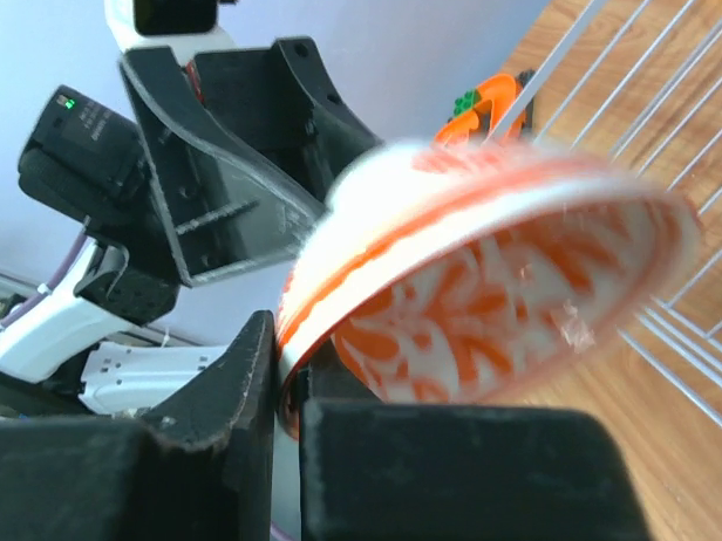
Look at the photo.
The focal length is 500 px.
> What depth would a depth sensor at the camera report for the red-and-white patterned bowl @ (488, 280)?
166 mm
> What depth would a depth sensor at the camera report for pixel (433, 117)?
704 mm
> What depth would a depth sensor at the camera report for pixel (588, 46)?
536 mm
> What depth would a depth sensor at the camera report for pixel (94, 34)?
549 mm
> What depth would a depth sensor at the camera report for pixel (393, 214)?
111 mm
